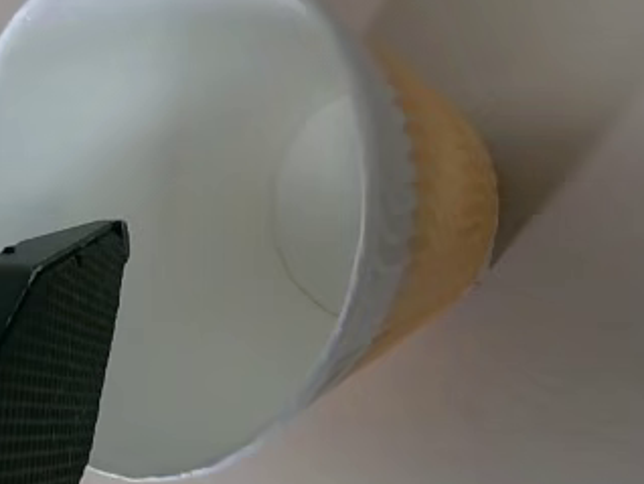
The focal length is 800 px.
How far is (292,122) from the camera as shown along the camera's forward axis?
184mm

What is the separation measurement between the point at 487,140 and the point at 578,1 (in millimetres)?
35

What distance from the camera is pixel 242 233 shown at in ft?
0.58

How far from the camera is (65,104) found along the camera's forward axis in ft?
0.44

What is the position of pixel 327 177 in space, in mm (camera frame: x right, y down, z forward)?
(1, -15, 187)

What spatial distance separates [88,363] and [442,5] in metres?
0.12

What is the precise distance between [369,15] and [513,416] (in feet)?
0.32

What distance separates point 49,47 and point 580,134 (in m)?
0.11

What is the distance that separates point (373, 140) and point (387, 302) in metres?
0.03

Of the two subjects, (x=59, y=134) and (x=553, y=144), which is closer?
(x=59, y=134)

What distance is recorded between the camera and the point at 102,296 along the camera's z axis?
0.311ft

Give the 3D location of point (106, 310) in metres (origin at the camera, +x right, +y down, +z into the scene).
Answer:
(-0.026, 0.008, 0.097)

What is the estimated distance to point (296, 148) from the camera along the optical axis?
0.624 ft

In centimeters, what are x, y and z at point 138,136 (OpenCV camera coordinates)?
(-3.4, -2.0, 14.7)

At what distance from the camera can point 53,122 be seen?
135mm

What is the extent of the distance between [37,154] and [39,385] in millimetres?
70

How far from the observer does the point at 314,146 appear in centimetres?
18.9

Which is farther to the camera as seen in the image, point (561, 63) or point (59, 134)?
point (561, 63)

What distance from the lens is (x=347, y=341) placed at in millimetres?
104

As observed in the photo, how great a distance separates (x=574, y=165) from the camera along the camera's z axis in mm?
168
